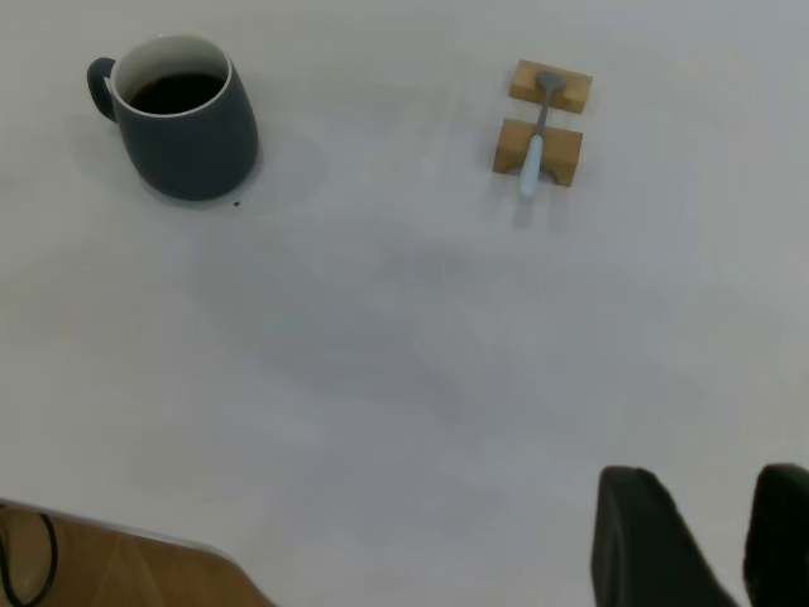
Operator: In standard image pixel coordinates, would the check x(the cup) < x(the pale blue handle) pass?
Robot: Yes.
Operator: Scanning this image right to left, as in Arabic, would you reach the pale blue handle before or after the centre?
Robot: Before.
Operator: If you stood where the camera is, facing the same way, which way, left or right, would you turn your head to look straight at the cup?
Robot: Left.
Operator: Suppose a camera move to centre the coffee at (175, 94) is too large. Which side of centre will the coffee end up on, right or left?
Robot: Right.
